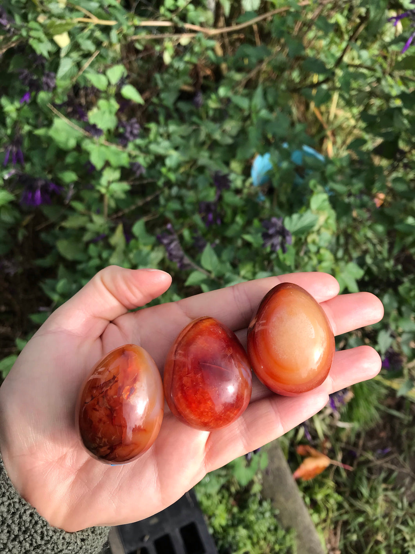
How far from the camera would you say the blue plastic object is? Answer: 47.5 cm.
